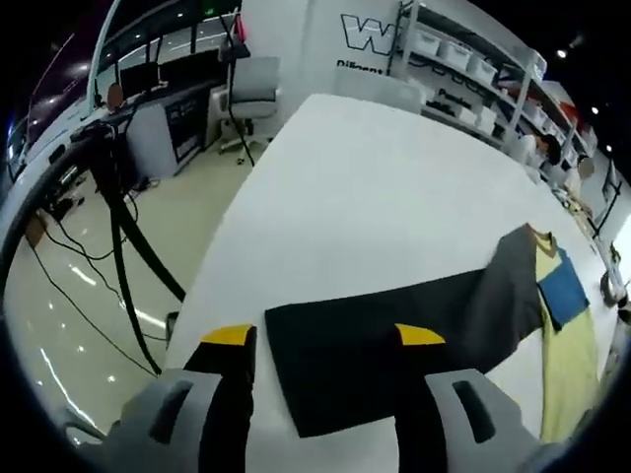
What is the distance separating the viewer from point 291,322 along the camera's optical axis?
0.431ft

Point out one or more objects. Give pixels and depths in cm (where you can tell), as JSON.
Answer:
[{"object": "office chair", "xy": [251, 94], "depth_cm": 155.9}, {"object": "stand", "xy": [136, 234]}]

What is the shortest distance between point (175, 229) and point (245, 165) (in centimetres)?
85.3

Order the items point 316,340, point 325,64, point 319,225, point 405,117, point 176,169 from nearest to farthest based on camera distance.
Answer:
point 316,340
point 319,225
point 405,117
point 176,169
point 325,64

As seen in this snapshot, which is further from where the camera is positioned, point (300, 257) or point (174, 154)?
point (174, 154)

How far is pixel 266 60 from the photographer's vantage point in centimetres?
135.8

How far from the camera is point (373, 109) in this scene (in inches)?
24.37

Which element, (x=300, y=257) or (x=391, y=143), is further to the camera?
(x=391, y=143)

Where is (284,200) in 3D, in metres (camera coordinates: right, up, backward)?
(-0.038, 0.038, -0.220)

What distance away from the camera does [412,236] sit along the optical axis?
20.4 centimetres

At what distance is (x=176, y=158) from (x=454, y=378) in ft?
6.414

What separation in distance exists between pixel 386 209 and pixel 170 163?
1.833 metres

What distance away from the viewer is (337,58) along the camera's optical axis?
168.6 centimetres

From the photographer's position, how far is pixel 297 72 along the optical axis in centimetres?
176.4

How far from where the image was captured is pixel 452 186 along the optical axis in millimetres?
299

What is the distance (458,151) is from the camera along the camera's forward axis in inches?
18.57

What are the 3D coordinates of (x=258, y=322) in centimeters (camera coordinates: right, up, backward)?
(-4.2, -5.9, -13.0)

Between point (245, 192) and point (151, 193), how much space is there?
1808 mm
